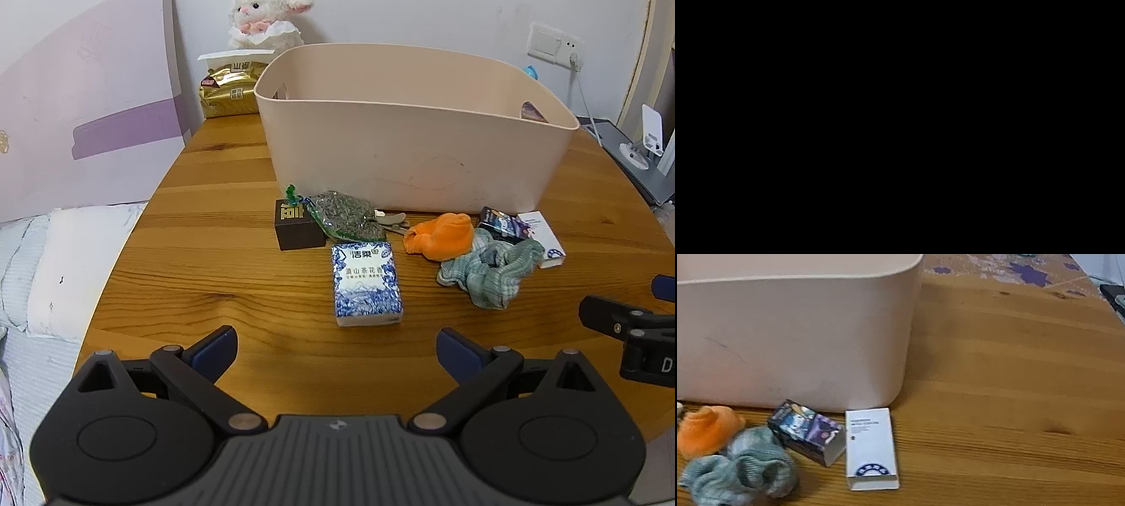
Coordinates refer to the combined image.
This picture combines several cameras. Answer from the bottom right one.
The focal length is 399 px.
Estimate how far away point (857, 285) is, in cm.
20.7
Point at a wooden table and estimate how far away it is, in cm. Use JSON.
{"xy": [1021, 433], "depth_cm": 28.8}
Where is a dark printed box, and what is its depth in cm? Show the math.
Pixel: (805, 430)
Opposite edges: (772, 415), (844, 450)
Apparent span = sqrt((844 - 772)^2 + (450 - 415)^2) = 80 px
Physical span ≈ 5.5 cm
Depth = focal length * physical span / apparent span = 399 * 5.5 / 80 = 27.4 cm
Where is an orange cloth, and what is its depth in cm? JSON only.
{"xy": [707, 427], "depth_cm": 23.7}
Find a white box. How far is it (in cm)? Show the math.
Pixel: (871, 448)
Opposite edges: (846, 452), (895, 448)
Apparent span = sqrt((895 - 846)^2 + (452 - 448)^2) = 49 px
Physical span ≈ 3.2 cm
Depth = focal length * physical span / apparent span = 399 * 3.2 / 49 = 26.1 cm
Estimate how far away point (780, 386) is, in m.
0.273
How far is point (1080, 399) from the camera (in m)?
0.315
